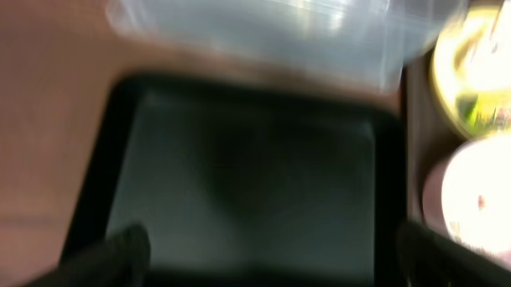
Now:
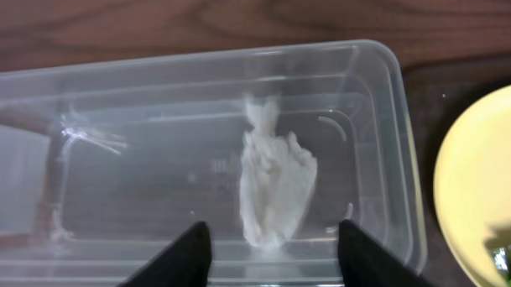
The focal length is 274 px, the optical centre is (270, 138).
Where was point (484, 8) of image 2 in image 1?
out of view
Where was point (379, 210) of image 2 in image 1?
[393, 65]
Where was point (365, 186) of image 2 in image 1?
[386, 49]
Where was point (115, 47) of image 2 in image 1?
out of view
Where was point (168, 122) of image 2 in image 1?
out of view
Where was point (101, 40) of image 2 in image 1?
out of view
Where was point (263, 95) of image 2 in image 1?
out of view
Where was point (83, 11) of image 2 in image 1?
out of view
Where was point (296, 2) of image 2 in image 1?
out of view
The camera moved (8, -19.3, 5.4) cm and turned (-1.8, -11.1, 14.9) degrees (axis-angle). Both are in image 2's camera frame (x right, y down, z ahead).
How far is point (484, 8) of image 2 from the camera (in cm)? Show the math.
Match in image 1: out of view, so can't triangulate
Depth ~ 25.3 cm
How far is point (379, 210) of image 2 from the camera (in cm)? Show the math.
Match in image 1: (393, 65)
Lens distortion: small
Corrected for the turn = (393, 65) rotated by (1.8, 11.1, -14.9) degrees = (437, 7)
Shift in y = 7 - 210 = -203 px
Pixels from centre = 7 - 138 = -131 px
Depth = (focal length * move down - pixels from centre * move ahead) / shift = (274 * (-19.3) - (-131) * 5.4) / (-203) = (-5288.2 - (-707.4)) / (-203) = -4580.8 / (-203) = 22.6 cm
